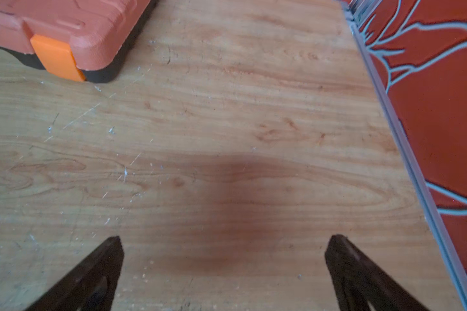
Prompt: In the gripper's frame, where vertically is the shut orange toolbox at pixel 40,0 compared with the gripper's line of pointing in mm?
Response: Aligning the fingers with the shut orange toolbox at pixel 40,0, as seen in the wrist camera, takes a vertical move of 95 millimeters up.

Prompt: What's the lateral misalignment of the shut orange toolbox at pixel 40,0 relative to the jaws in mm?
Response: The left/right displacement of the shut orange toolbox at pixel 40,0 relative to the tool tip is 166 millimeters left.

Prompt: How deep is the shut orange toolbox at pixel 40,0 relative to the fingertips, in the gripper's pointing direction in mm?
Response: Moving straight along its axis, the tool tip reaches the level of the shut orange toolbox at pixel 40,0 after 153 millimeters.

